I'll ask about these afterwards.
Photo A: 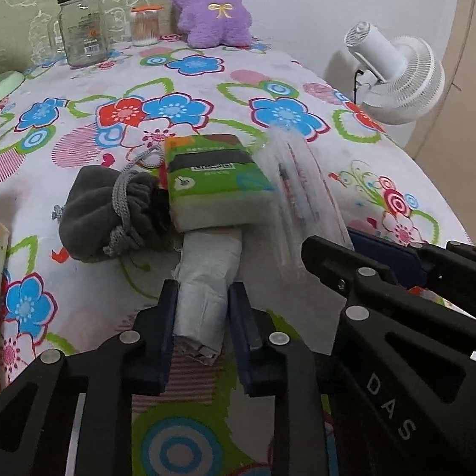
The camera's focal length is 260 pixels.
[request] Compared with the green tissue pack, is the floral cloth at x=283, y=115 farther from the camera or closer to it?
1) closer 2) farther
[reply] 2) farther
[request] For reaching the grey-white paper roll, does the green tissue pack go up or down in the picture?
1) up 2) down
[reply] 2) down
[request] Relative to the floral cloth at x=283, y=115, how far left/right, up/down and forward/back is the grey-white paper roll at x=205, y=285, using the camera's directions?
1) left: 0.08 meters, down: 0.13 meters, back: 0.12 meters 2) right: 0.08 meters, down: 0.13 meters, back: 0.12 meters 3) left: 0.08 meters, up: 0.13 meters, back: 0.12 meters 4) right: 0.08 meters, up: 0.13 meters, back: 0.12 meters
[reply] 1) left: 0.08 meters, down: 0.13 meters, back: 0.12 meters
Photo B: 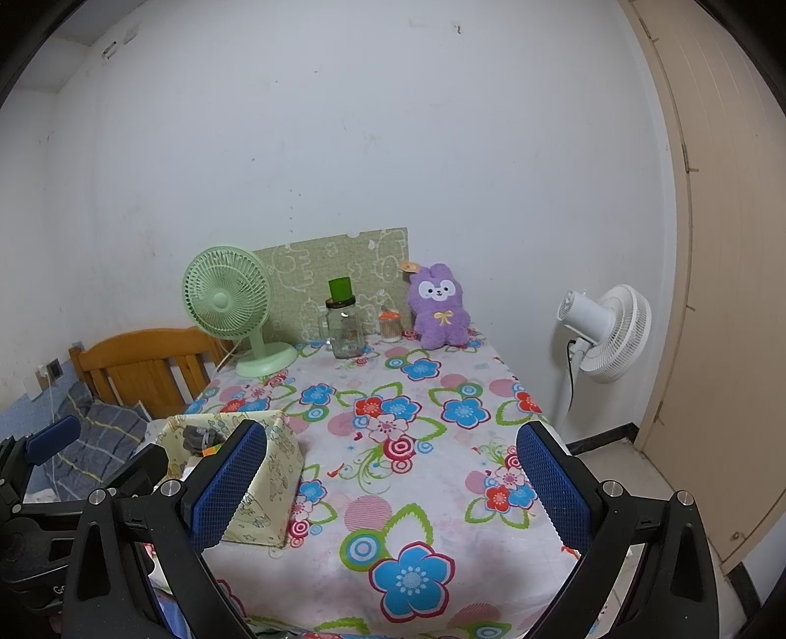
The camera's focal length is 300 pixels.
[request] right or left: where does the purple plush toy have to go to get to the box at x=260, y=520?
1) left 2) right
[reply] 1) left
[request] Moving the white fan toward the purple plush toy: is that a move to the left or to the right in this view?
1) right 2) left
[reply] 2) left
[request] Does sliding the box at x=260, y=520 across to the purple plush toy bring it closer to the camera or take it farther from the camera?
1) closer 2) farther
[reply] 2) farther
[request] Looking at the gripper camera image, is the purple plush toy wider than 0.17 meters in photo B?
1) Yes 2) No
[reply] 2) No
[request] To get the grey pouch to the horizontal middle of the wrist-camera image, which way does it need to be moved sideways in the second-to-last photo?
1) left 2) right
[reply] 2) right
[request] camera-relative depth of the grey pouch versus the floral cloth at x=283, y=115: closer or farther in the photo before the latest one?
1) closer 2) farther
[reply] 1) closer
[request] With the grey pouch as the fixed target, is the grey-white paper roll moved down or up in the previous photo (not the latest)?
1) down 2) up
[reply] 2) up
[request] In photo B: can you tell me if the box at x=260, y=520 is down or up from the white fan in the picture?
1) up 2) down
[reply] 2) down
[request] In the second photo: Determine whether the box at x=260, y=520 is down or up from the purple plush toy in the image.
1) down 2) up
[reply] 1) down
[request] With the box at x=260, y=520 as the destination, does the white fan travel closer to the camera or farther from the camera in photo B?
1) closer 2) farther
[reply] 1) closer
